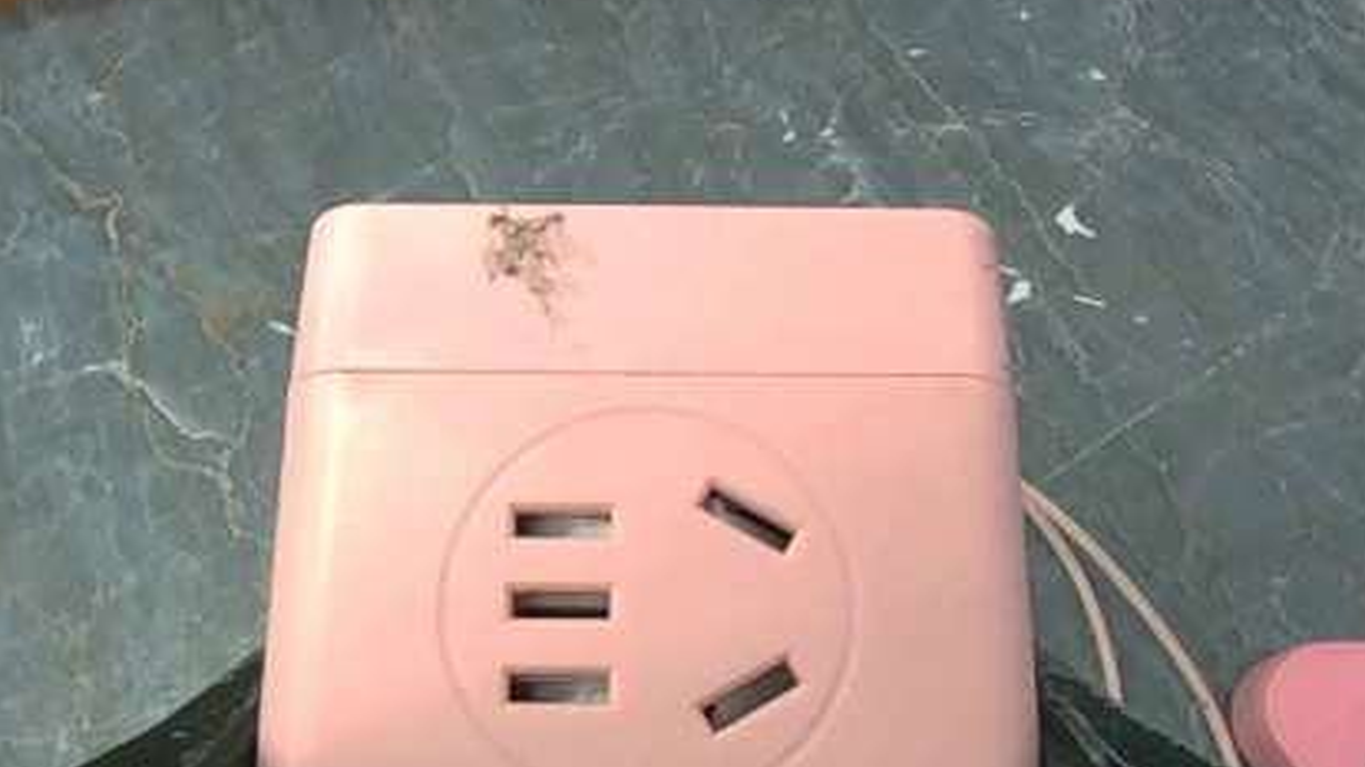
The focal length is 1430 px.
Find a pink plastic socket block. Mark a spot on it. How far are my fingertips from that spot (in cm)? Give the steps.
Where the fingertips would meet: pixel (655, 642), depth: about 15.0 cm
Pink plastic socket block: pixel (652, 692), depth: about 10.5 cm
Ahead = object depth - fingertip depth = 10.5 - 15.0 = -4.5 cm
Right of the fingertips: about 0.0 cm
Down from the fingertips: about -0.1 cm
Straight-line distance = sqrt(ahead^2 + right^2 + down^2) = sqrt((-4.5)^2 + 0.0^2 + (-0.1)^2) = 4.5 cm
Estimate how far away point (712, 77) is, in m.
0.379
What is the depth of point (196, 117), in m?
0.377
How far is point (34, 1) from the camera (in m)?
0.392
